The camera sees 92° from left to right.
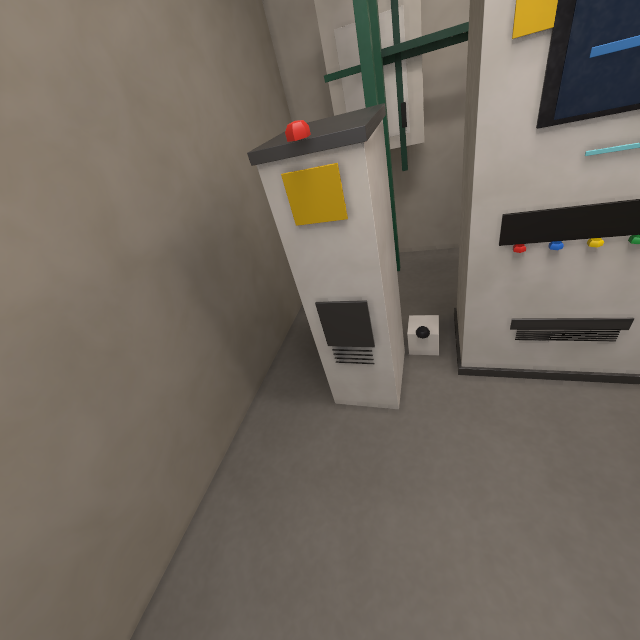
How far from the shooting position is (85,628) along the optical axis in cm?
127.4

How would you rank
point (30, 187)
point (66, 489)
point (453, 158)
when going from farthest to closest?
point (453, 158)
point (66, 489)
point (30, 187)

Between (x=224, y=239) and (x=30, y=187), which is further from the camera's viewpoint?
(x=224, y=239)

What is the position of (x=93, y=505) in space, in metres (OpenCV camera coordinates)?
(-0.961, 0.787, 1.307)

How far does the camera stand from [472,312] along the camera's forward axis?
1843 millimetres

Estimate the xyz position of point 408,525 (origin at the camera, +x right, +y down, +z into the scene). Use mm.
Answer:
(445, 1034, 1552)

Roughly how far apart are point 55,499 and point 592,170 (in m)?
2.493

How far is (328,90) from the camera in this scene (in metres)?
2.887

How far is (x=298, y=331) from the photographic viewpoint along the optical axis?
299.4 centimetres

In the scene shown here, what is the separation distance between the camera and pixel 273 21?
8.778 feet

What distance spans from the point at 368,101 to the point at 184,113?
121.1cm

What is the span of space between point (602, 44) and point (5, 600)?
8.976ft

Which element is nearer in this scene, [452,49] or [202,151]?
[202,151]

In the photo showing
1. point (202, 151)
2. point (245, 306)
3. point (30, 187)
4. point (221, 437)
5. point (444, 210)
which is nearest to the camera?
point (30, 187)

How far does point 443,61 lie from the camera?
8.360 ft

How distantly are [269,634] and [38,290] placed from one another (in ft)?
5.626

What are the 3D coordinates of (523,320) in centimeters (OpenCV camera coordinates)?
(117.1, 0.3, 177.4)

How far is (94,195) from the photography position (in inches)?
51.93

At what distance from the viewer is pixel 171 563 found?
1.669 m

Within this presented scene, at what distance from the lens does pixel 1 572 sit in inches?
40.57

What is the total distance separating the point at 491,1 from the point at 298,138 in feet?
2.598

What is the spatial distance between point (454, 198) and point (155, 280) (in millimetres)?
2946

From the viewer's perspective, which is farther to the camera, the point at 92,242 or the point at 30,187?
the point at 92,242
